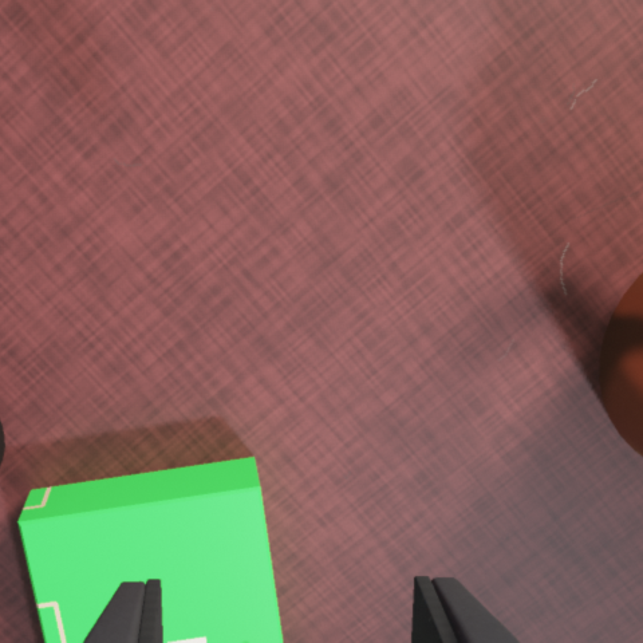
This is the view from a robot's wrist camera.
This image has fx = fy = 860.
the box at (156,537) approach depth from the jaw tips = 10.1 cm.
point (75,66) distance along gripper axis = 12.5 cm.
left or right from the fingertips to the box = Left.
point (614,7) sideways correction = Right by 9.6 cm.
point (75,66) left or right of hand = Left.
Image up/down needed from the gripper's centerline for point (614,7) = Up.
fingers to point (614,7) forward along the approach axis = 13.0 cm.
